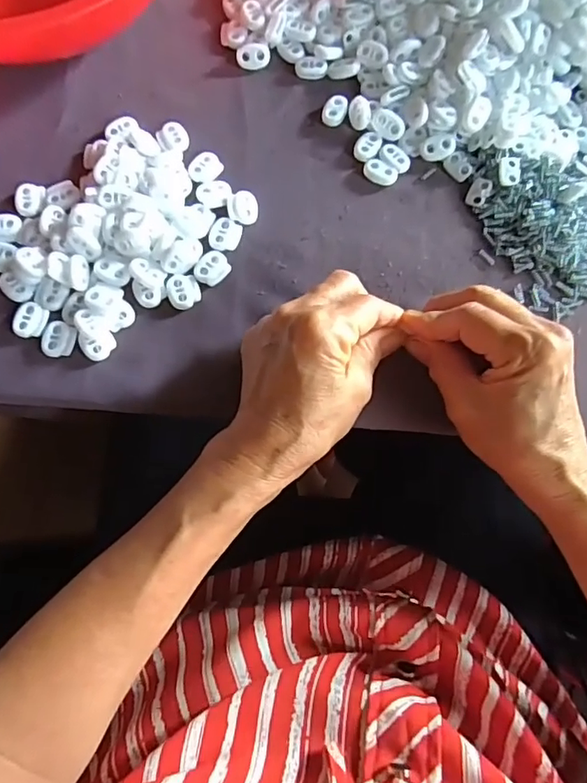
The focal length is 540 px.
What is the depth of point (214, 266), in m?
0.332
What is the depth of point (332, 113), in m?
0.355
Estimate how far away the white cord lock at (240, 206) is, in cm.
34.4
